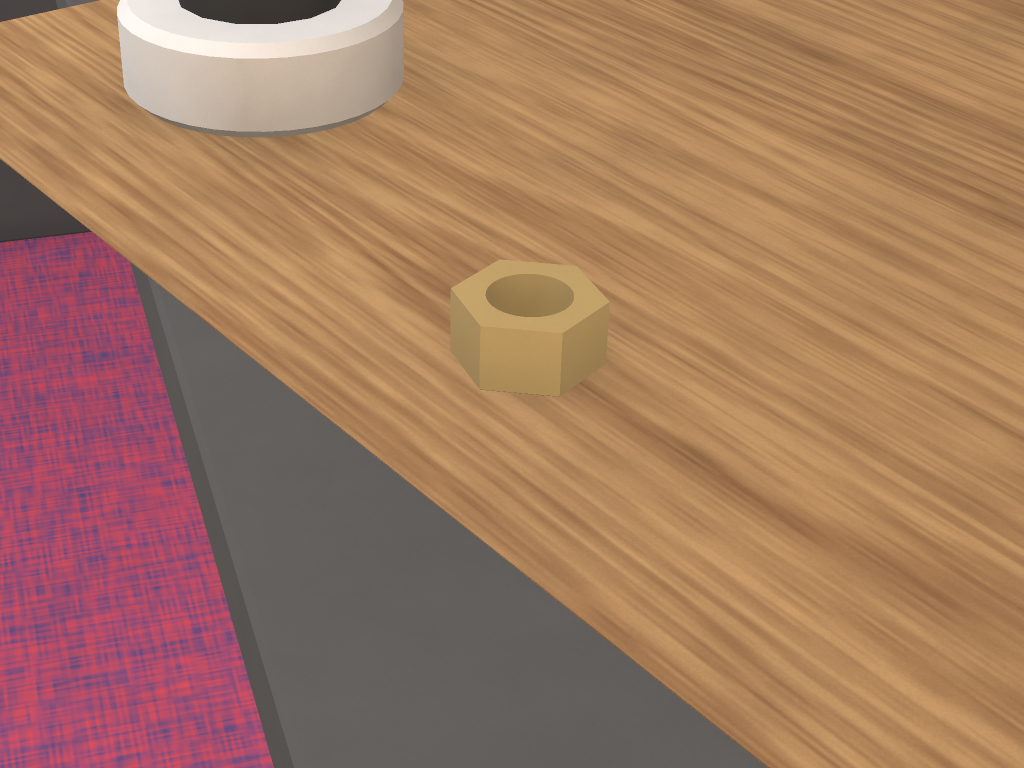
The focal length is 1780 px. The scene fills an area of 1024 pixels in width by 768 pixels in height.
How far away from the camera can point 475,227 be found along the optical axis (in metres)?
0.571

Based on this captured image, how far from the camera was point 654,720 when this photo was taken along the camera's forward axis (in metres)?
0.379

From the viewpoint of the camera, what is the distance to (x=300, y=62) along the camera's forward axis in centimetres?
61.0

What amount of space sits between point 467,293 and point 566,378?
0.120 feet

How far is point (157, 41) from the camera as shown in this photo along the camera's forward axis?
24.20 inches

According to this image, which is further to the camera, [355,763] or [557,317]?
[557,317]

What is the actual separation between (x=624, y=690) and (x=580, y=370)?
0.125 meters

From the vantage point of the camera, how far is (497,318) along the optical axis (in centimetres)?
48.1

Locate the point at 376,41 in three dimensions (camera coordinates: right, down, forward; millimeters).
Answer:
(-48, -121, 628)

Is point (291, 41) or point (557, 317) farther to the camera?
point (291, 41)

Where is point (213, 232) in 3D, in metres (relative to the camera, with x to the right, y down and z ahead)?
(-0.095, -0.048, 0.564)

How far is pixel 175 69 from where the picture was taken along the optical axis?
24.19 inches

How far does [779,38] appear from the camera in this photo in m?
0.720

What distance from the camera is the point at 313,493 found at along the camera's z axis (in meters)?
0.446

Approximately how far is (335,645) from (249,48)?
0.906ft

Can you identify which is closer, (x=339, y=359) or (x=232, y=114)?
(x=339, y=359)

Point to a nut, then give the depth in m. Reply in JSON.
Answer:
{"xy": [529, 342], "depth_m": 0.478}

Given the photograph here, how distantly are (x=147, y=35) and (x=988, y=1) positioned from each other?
0.364 meters
